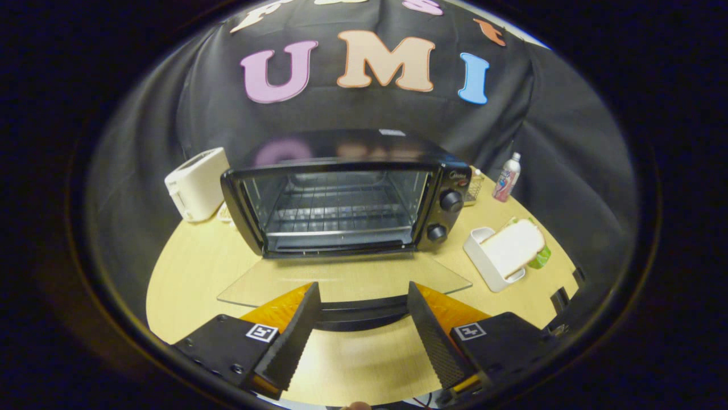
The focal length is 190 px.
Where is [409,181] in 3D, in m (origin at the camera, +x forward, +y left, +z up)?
(0.302, -0.069, 0.057)

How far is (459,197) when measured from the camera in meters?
0.241

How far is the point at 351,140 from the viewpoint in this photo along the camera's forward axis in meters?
0.280

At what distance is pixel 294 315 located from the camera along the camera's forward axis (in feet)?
0.282

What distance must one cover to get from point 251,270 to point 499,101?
1136mm

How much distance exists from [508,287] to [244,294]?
487 millimetres

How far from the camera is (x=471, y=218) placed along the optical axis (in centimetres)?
43.8

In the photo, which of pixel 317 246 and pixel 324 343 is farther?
pixel 317 246

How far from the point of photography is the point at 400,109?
0.584 m

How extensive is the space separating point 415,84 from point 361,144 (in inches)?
20.68

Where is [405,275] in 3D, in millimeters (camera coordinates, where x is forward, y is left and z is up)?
(297, -64, -123)

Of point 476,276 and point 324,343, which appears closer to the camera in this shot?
point 324,343

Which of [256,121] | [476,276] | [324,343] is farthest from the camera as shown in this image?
[256,121]

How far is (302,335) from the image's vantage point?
84 mm

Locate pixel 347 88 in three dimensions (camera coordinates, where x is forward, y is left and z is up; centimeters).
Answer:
(49.9, 7.1, 48.1)

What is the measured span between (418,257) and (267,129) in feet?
2.222

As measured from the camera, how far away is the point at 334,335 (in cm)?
20.6

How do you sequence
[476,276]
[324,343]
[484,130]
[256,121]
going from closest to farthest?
[324,343] < [476,276] < [256,121] < [484,130]

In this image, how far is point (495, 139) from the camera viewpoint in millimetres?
698

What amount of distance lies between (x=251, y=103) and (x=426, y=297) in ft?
2.536

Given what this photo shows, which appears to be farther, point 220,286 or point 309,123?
point 309,123

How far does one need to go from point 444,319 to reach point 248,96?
0.802 meters

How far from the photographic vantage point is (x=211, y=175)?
0.368 m
